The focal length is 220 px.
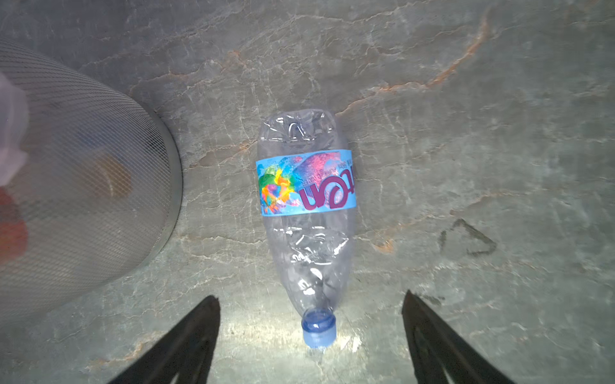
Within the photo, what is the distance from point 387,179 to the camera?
218 millimetres

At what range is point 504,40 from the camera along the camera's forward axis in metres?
0.202

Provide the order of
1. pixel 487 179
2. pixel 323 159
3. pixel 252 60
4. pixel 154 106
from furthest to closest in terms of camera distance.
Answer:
pixel 154 106 → pixel 252 60 → pixel 487 179 → pixel 323 159

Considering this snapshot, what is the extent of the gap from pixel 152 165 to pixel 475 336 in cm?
34.9

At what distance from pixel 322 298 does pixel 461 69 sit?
0.244 meters

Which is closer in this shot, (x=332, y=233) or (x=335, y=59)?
(x=332, y=233)

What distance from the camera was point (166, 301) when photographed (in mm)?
258

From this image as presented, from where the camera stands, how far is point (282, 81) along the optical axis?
0.237 m

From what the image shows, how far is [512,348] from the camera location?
0.198 meters

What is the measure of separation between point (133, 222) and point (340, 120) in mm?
222

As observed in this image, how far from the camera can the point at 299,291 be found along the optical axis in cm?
19.8

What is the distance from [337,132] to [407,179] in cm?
8.7

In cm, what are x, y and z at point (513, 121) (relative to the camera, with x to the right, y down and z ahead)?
(19.0, -5.6, 20.0)

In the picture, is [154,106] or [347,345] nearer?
[347,345]

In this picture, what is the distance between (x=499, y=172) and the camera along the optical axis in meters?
0.202

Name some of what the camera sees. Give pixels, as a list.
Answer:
- crushed clear bottle [307,212]

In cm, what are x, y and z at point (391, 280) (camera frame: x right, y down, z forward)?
(8.3, 8.8, 21.6)

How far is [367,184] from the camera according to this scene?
0.221 meters
